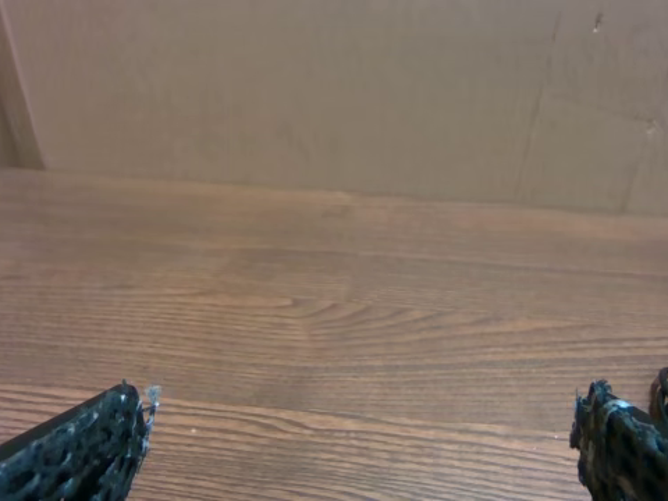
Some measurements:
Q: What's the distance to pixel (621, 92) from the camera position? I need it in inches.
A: 20.4in.
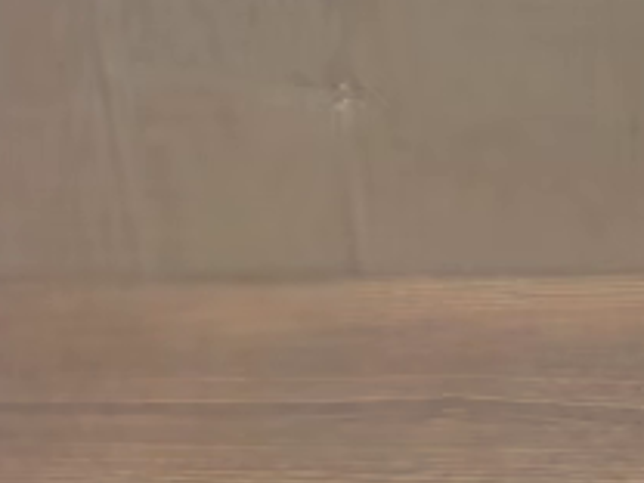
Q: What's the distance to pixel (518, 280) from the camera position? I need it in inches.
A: 24.5in.
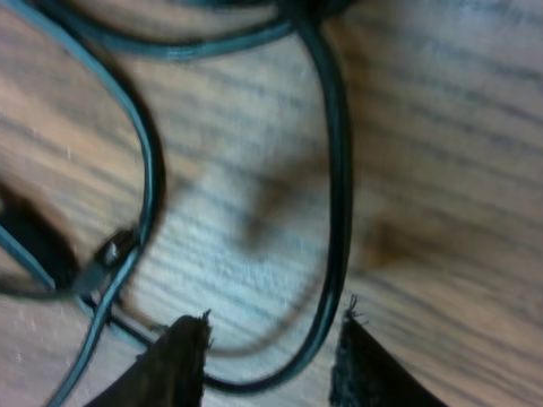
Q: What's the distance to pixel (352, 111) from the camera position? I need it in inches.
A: 3.6in.
